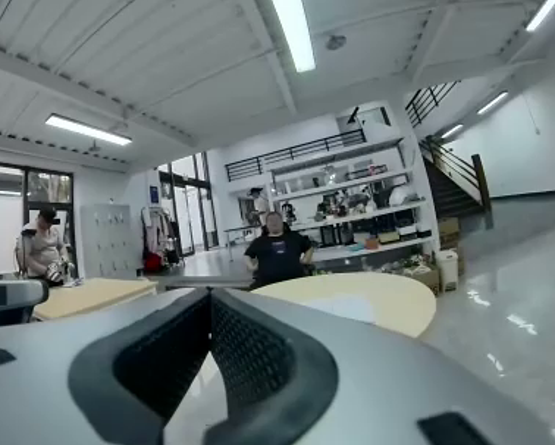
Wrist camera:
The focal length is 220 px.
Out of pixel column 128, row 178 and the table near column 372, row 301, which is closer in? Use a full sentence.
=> Out of pixel column 128, row 178 and the table near column 372, row 301, closest to the camera is the table near column 372, row 301.
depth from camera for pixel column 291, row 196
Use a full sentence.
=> The estimated depth of pixel column 291, row 196 from the camera is 293.0cm.
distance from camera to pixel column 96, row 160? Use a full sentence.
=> In this image, the depth of pixel column 96, row 160 is roughly 316.8cm.
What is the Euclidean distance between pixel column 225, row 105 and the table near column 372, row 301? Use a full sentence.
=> Measured point to point, pixel column 225, row 105 and the table near column 372, row 301 are 292.0cm apart.
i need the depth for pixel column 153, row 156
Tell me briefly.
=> Measured from the camera, pixel column 153, row 156 is 390.3cm away.
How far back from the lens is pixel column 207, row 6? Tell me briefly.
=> The depth of pixel column 207, row 6 is 115.7cm.
